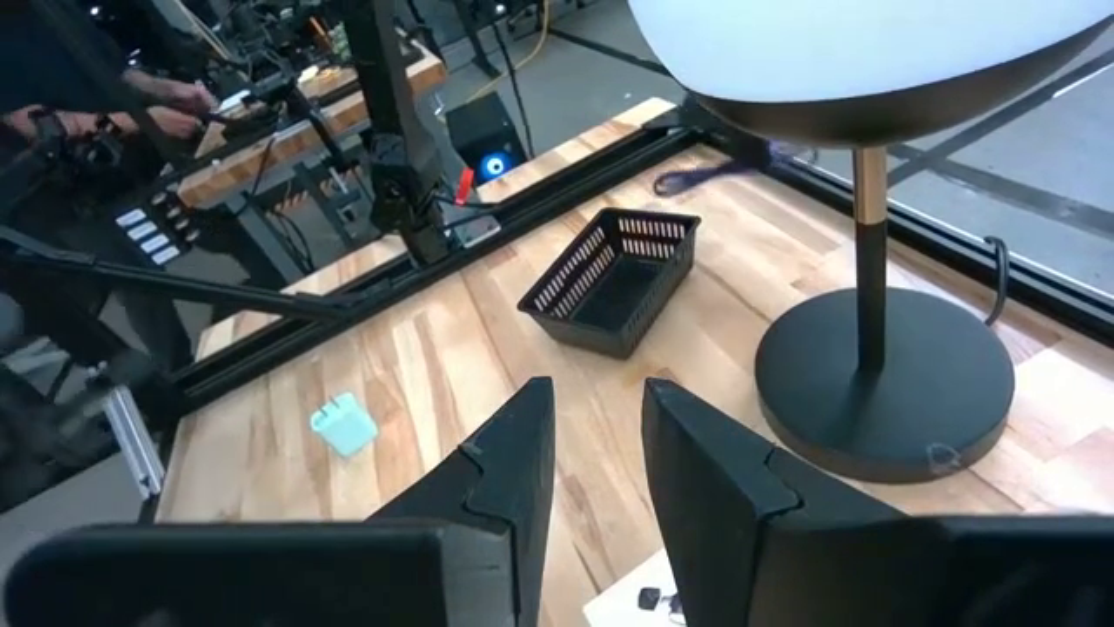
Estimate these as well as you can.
**Question:** How long is the small black basket please (centimetres)? Return JSON.
**Answer:** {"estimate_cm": 16.1}

